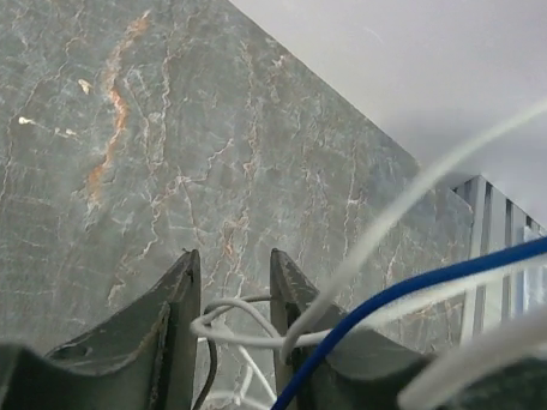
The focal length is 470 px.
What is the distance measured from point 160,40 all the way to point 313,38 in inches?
6.56

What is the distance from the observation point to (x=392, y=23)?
0.429m

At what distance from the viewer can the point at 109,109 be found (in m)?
0.285

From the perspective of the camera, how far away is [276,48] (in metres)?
0.417

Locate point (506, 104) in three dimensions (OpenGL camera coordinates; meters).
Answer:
(0.213, 0.092, -0.444)

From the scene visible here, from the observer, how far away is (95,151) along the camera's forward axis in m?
0.265

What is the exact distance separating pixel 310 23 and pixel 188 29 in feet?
0.443

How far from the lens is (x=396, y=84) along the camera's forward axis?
464 mm

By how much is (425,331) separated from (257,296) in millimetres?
140

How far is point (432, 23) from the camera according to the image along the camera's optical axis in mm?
418

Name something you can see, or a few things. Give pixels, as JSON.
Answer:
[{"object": "blue cable", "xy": [426, 282]}, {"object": "dark strand", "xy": [209, 378]}]

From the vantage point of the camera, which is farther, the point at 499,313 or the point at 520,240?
the point at 520,240

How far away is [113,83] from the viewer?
0.297m

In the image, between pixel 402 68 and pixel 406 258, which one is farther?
pixel 402 68

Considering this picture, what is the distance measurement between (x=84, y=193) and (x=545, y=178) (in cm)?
43.7

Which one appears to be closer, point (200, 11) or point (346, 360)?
point (346, 360)

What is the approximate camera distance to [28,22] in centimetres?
28.3

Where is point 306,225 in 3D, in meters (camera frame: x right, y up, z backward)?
(0.022, -0.015, -0.330)
